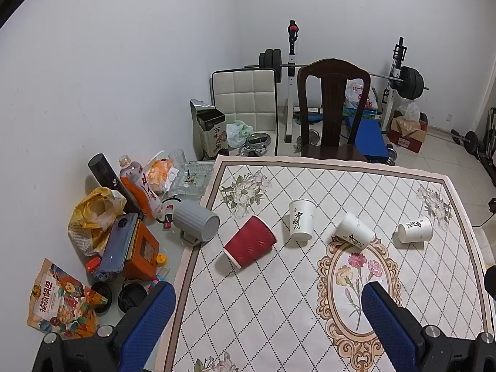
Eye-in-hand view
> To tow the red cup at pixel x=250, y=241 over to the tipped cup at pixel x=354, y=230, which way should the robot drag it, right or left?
right
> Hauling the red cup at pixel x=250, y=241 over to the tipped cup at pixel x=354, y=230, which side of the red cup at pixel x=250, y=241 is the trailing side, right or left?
left
